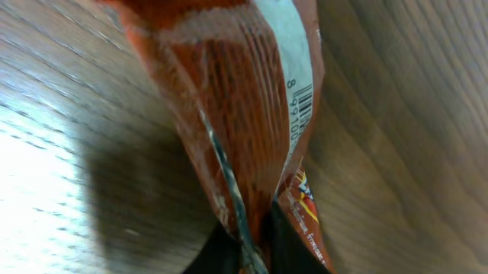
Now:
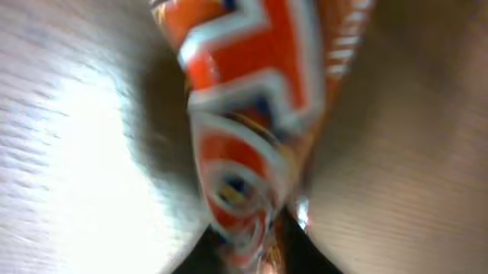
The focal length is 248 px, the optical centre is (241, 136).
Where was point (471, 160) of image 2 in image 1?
[367, 250]
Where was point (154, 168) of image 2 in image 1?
[111, 256]
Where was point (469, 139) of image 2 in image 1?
[365, 233]
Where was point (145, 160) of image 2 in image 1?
[104, 248]
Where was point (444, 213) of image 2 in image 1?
out of view
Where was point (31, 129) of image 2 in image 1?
out of view
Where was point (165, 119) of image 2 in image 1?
[135, 211]
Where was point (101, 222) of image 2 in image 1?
out of view
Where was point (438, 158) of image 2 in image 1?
[347, 248]
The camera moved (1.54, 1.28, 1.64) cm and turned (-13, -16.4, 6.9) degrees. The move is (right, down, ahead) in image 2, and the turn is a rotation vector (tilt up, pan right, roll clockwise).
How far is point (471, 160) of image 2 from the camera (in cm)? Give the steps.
In image 1: (367, 250)
Lens distortion: small
Corrected for the turn = (367, 250) rotated by (13, 16.4, -6.9) degrees = (472, 182)
Shift in y = 182 - 160 = 22 px
Pixels from centre = 182 - 136 = 46 px
Depth = (focal length * move down - pixels from centre * move ahead) / shift = (248 * 1.28 - 46 * 1.64) / 22 = (317.44 - 75.44) / 22 = 242 / 22 = 11.0 cm
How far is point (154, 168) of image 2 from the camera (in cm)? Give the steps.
In image 1: (111, 256)
Lens distortion: small
Corrected for the turn = (111, 256) rotated by (13, 16.4, -6.9) degrees = (207, 193)
Shift in x = 207 - 154 = 53 px
Pixels from centre = 207 - 241 = -34 px
Depth = (focal length * move right - pixels from centre * move ahead) / shift = (248 * 1.54 - (-34) * 1.64) / 53 = (381.92 - (-55.76)) / 53 = 437.68 / 53 = 8.3 cm
